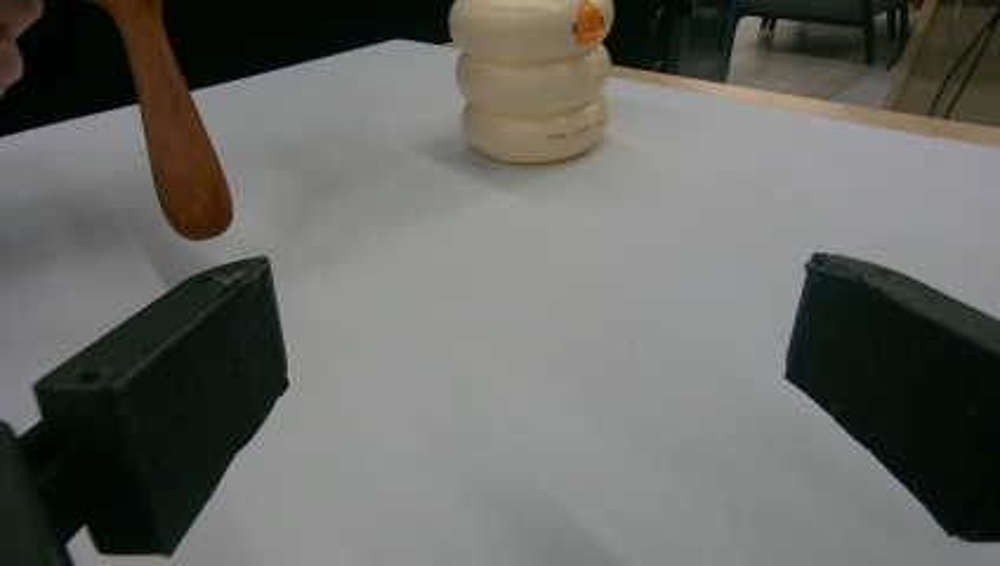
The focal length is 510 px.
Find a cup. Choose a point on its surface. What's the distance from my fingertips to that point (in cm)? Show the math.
Where the fingertips would meet: pixel (539, 312), depth ≈ 11.2 cm
Cup: pixel (555, 137), depth ≈ 32.6 cm
Forward = object depth - fingertip depth = 32.6 - 11.2 = 21.4 cm
Right of the fingertips ≈ 2.7 cm
Down from the fingertips ≈ -9.8 cm
Straight-line distance = sqrt(forward^2 + right^2 + down^2) = sqrt(21.4^2 + 2.7^2 + (-9.8)^2) = 23.7 cm
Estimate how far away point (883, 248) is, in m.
0.24
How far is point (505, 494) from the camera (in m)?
0.16
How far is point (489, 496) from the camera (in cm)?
15.8
